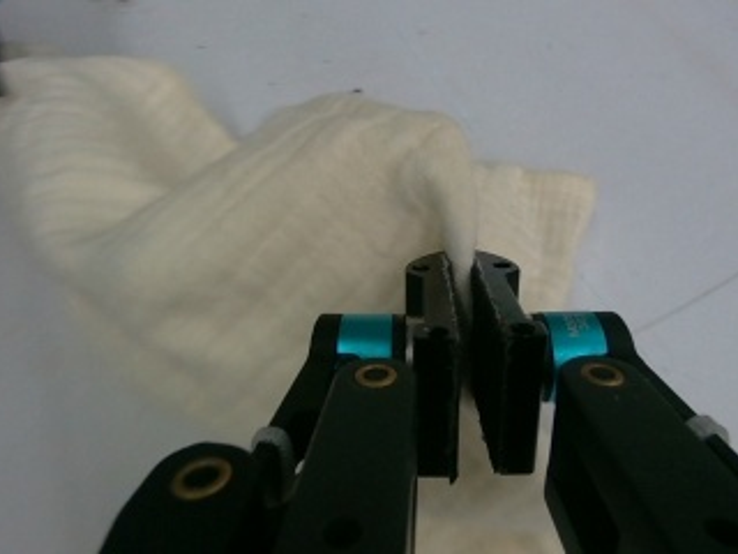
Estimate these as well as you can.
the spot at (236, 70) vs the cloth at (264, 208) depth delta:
75mm.
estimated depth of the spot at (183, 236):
180mm.
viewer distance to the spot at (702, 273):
199mm.
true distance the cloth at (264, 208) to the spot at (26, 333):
102mm.
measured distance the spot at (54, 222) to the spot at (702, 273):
246mm.
